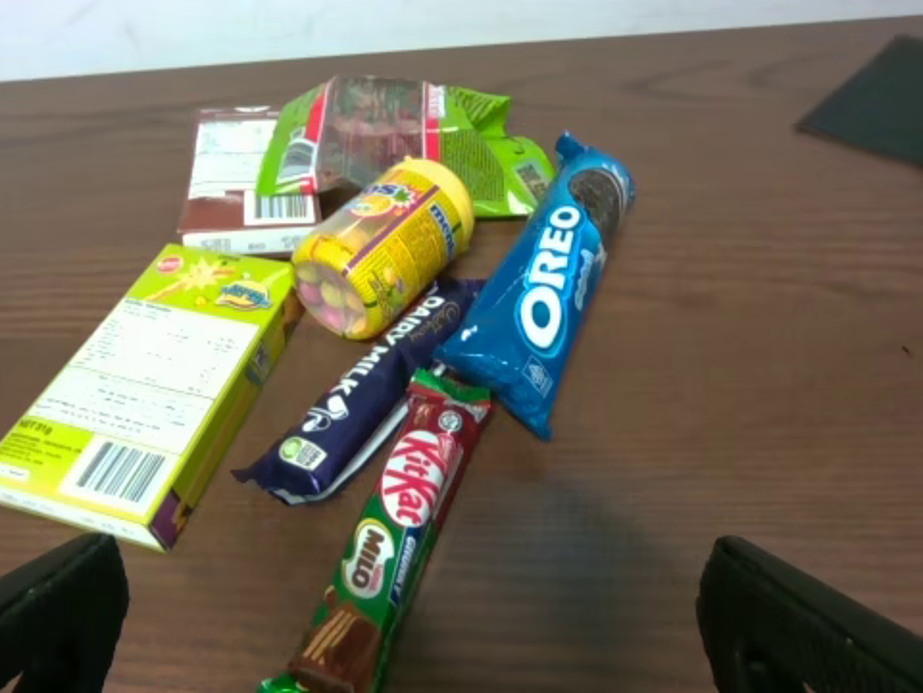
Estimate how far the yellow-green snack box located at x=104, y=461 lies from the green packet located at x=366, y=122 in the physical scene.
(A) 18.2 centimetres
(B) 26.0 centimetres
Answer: B
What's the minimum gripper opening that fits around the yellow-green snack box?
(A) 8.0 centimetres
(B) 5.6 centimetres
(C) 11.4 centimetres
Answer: A
